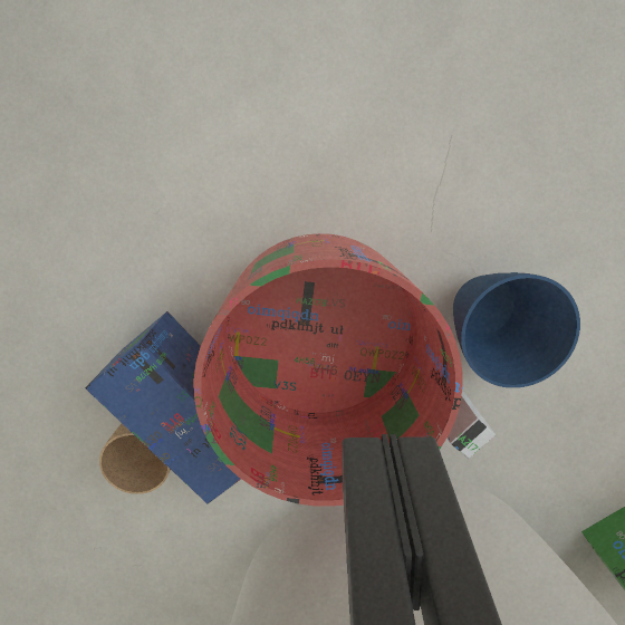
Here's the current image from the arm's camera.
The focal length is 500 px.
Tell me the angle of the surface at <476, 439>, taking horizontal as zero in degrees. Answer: Roughly 0 deg
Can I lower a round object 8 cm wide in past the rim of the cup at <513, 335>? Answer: No
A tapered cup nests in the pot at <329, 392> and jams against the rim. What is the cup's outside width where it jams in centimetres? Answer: Roughly 11 cm
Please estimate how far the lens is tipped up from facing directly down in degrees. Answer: Roughly 17 deg
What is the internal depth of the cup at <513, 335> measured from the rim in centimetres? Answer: Roughly 5 cm
